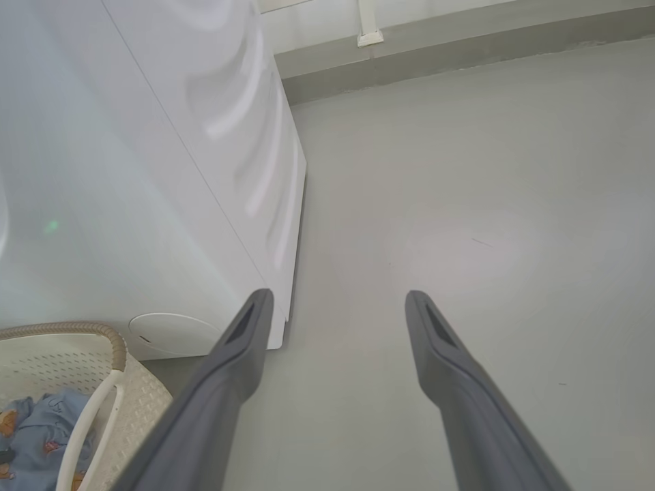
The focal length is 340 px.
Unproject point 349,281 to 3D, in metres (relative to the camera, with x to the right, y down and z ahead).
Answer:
(0.032, 0.055, 0.509)

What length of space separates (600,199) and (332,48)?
83.0cm

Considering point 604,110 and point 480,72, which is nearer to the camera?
point 604,110

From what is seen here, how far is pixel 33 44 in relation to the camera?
17.5 centimetres

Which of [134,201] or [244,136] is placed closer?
[134,201]

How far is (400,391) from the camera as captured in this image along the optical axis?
376mm

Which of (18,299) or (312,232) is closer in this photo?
(18,299)

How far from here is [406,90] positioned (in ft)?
3.017

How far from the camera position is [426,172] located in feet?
2.146

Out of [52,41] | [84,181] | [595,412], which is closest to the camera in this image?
[52,41]

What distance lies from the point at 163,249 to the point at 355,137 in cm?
61.6

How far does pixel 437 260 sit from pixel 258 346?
449 mm

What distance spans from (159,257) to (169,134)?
10.3cm

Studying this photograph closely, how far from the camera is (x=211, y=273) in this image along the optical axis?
1.017 feet

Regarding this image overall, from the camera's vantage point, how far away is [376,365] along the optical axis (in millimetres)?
405

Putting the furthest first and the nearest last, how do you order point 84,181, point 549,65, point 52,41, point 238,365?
point 549,65
point 84,181
point 52,41
point 238,365

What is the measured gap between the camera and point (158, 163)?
0.246 m

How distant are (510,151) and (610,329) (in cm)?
38.4

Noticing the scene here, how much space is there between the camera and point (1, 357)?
408mm

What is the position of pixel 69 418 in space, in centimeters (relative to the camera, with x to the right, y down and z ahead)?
(-32.4, 21.6, 39.2)

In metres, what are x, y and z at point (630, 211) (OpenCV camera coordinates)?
(0.444, -0.050, 0.482)

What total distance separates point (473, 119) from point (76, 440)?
2.748 feet

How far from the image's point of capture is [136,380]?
33.5 centimetres
